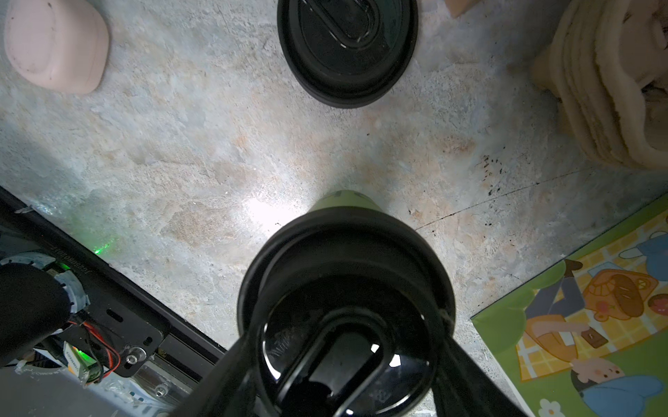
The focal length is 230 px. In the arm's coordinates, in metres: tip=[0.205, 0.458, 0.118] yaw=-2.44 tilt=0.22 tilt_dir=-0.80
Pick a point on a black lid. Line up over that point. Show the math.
Black lid: pixel (346, 41)
Spot straight below the gripper: (341, 339)
Gap right in the image ≈ 0.002 m
Gap up in the image ≈ 0.126 m
Image right, in the arm's axes = (cos(yaw), sin(yaw)) = (cos(-2.44), sin(-2.44)) = (-0.764, -0.645)
Image up, in the arm's axes = (-sin(yaw), cos(yaw)) = (0.645, -0.764)
Move = gap right × image right + gap up × image up = 0.002 × (-0.764, -0.645) + 0.126 × (0.645, -0.764) = (0.080, -0.098) m
Target = tip + move = (0.205, 0.458) + (0.080, -0.098) = (0.285, 0.360) m
Length of the move = √(0.080² + (-0.098)²) = 0.127 m
Already lined up (within 0.02 m)? 0.127 ≥ 0.02, so no
